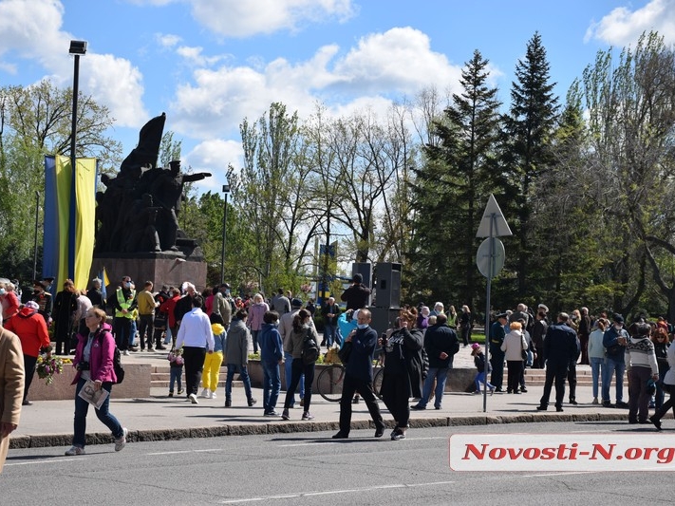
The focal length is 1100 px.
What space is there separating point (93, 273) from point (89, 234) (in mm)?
12588

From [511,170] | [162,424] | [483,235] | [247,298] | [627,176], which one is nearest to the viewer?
[162,424]

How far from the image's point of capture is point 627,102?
5638cm

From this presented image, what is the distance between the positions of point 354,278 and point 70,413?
10.3 meters

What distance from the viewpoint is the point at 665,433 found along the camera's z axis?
17.7m

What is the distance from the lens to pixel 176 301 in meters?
26.9

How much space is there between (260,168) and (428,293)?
1480 centimetres

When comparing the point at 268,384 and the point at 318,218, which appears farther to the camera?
the point at 318,218

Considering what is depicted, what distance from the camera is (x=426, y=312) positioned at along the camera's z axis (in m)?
23.7

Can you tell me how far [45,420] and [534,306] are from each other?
144 feet

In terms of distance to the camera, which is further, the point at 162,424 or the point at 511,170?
the point at 511,170

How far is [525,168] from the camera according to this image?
57.9 meters

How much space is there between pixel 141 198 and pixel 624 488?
2639cm

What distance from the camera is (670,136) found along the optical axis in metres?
48.6

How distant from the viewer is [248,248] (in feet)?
228

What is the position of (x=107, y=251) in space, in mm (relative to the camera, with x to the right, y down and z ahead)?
(-7359, -61, 35328)

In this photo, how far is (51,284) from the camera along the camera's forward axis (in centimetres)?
2332

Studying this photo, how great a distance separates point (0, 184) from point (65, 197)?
44.4 metres

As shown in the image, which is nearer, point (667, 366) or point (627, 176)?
point (667, 366)

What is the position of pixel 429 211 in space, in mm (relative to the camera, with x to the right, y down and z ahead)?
(4930, -2236, 59158)

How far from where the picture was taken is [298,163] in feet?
220

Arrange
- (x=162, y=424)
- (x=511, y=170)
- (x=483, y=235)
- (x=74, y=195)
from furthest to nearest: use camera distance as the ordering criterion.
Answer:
(x=511, y=170), (x=74, y=195), (x=483, y=235), (x=162, y=424)

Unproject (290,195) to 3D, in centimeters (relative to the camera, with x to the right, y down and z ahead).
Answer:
(-289, -353, 6723)
